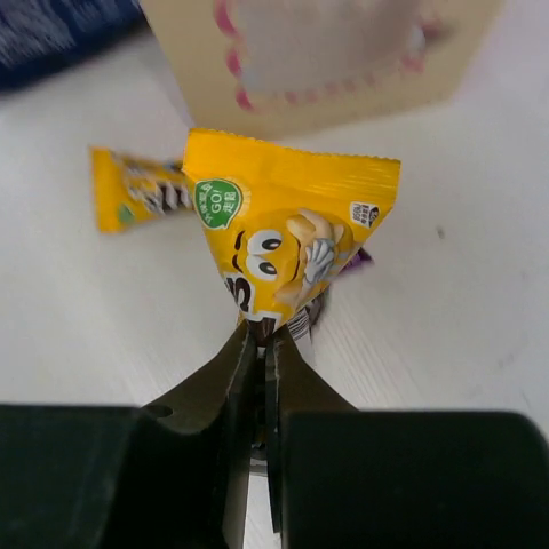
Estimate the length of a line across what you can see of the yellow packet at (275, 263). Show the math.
Actual size ≈ 5.4 cm
Edges: (263, 338), (294, 150)
Size in pixels = sqrt((294 - 263)^2 + (338 - 150)^2) = 191 px
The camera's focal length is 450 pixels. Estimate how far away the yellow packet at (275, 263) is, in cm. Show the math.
Distance from the camera = focal length * actual size / size in pixels = 450 * 5.4 / 191 = 12.7 cm
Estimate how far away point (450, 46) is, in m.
0.304
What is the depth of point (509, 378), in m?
0.345
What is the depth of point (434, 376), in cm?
34.7
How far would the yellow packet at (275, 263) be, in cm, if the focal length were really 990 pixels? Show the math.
Distance from the camera = focal length * actual size / size in pixels = 990 * 5.4 / 191 = 28.0 cm
